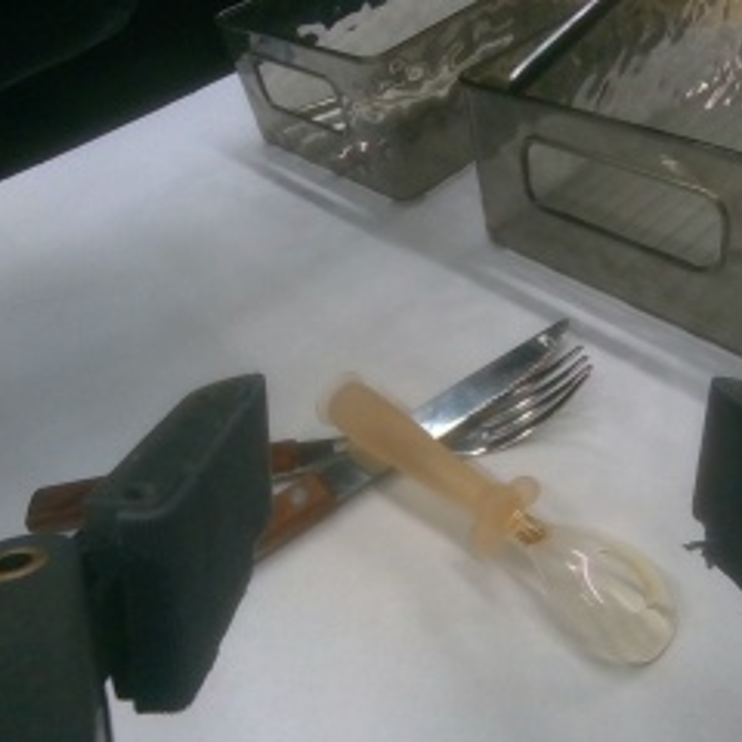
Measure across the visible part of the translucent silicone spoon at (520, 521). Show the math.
Physical size ≈ 12.3 cm
Opposite edges: (359, 381), (663, 645)
Size in pixels = √((663 - 359)² + (645 - 381)²) = 403 px
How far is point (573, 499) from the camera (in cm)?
20.9
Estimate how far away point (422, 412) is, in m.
0.238
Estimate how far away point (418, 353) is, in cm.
26.8
